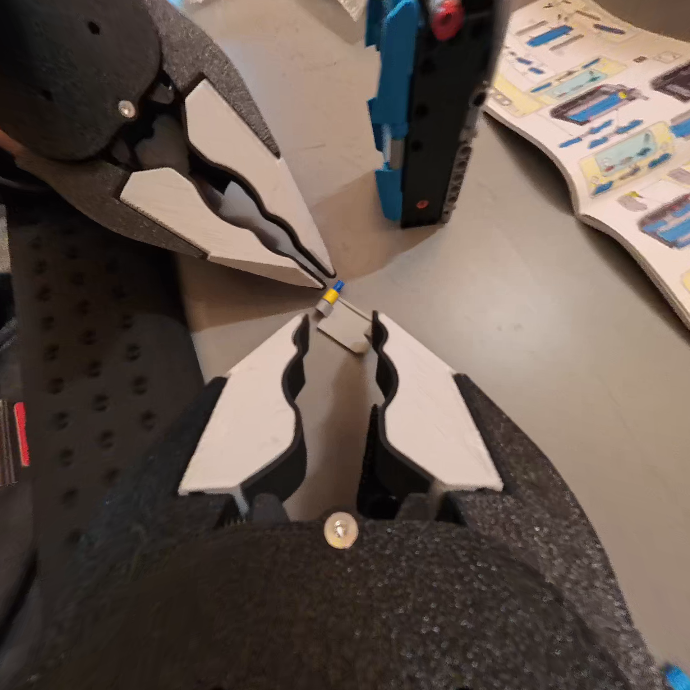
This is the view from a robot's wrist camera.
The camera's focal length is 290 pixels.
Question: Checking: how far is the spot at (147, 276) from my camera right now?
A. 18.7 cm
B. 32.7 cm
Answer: A. 18.7 cm

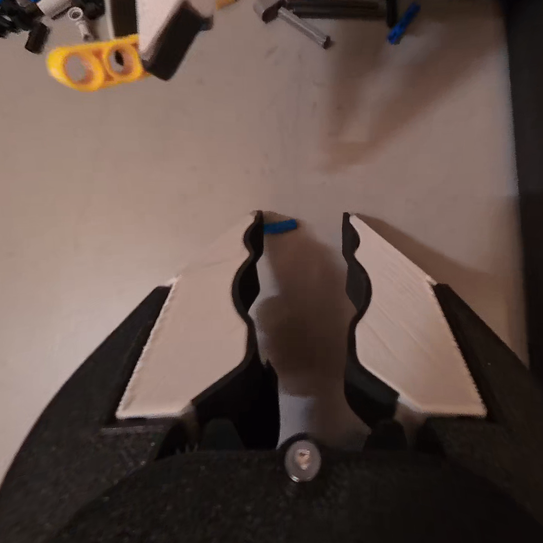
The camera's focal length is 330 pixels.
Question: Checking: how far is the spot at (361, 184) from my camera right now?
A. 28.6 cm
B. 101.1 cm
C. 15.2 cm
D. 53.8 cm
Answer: C. 15.2 cm

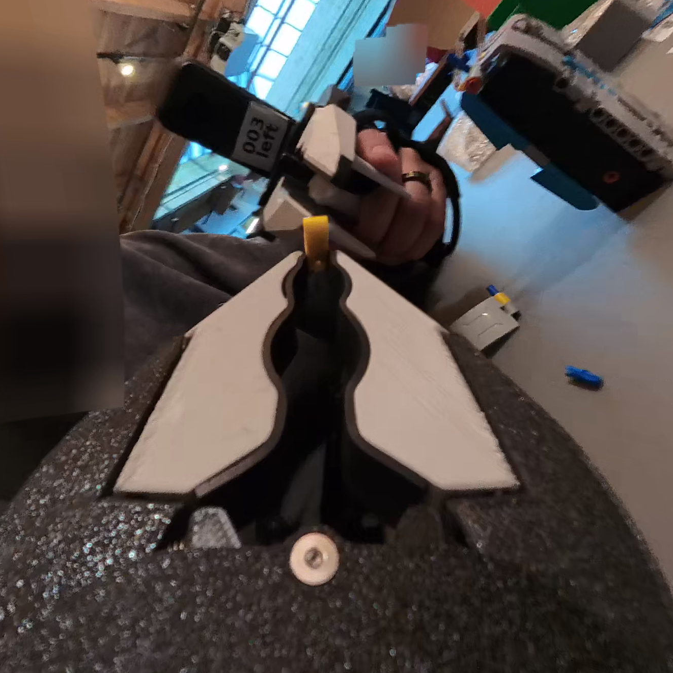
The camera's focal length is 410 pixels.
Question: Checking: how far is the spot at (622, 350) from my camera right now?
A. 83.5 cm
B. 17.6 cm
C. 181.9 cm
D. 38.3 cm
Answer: B. 17.6 cm

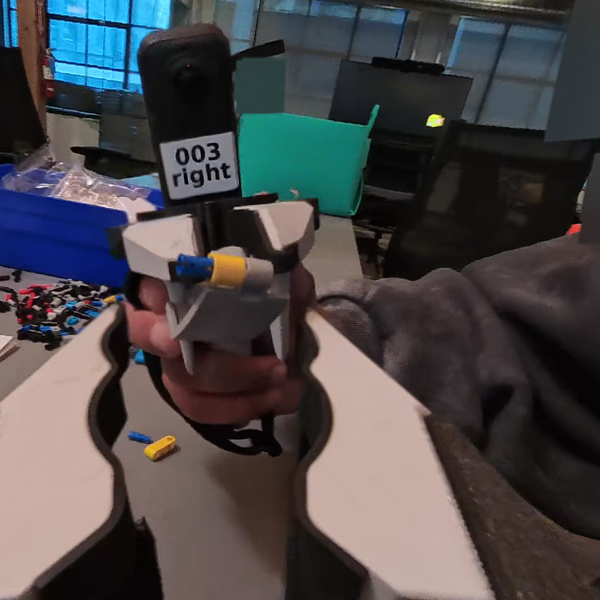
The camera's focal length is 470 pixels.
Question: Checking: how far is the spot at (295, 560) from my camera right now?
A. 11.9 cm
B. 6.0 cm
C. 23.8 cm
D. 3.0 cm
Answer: C. 23.8 cm

